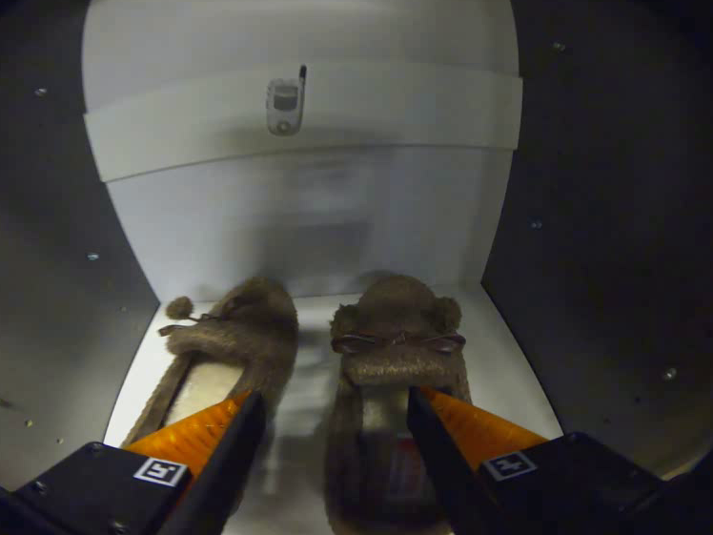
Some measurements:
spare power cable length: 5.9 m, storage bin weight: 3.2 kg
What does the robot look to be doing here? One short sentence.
It seems to be picking up or arranging a pair of footwear.

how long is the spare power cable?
5.9 m

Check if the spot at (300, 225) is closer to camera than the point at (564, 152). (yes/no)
No

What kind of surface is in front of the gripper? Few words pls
white floor of a dark-sided enclosure

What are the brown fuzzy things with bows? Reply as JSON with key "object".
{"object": "slippers"}

